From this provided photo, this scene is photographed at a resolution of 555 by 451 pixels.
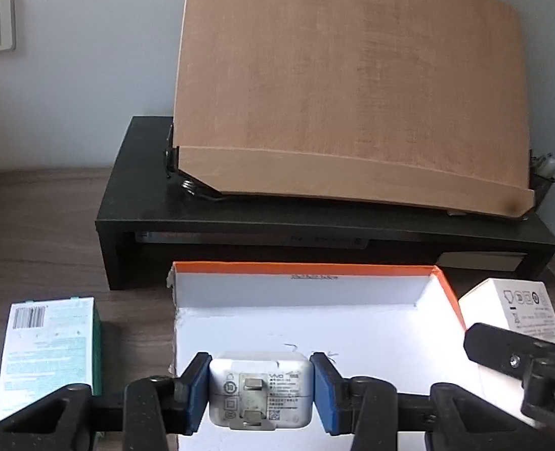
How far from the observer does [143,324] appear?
0.277m

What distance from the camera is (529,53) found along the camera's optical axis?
429 mm

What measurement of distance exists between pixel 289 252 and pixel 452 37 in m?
0.292

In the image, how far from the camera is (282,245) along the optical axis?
1.232 ft

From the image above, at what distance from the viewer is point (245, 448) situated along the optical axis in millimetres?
213

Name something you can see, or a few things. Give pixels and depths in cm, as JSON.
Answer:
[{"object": "light wooden board", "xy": [354, 82], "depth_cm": 31.7}, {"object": "green-and-white carton", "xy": [45, 350], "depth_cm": 20.8}, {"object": "shallow open box", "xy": [447, 292], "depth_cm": 29.9}, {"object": "white charger plug", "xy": [260, 398], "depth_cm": 12.3}, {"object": "wooden desk", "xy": [10, 234], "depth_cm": 32.6}, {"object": "black monitor riser", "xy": [141, 213], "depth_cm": 26.4}]

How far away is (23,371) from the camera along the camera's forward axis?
0.192 meters

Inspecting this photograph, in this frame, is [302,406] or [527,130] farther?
[527,130]

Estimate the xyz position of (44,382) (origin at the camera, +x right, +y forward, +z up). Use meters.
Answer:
(-0.149, 0.191, -0.096)

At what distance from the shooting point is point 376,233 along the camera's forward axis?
30.2cm

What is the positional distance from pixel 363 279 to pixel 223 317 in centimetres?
12.0

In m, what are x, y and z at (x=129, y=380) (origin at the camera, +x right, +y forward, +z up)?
(-0.106, 0.238, -0.108)

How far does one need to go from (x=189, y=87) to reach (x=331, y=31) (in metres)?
0.137

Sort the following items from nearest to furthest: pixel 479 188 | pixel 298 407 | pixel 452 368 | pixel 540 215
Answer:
1. pixel 298 407
2. pixel 452 368
3. pixel 479 188
4. pixel 540 215

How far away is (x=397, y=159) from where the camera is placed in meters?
0.333

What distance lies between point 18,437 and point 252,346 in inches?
9.07

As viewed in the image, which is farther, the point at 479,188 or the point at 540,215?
the point at 540,215

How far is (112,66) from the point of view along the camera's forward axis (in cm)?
37.8
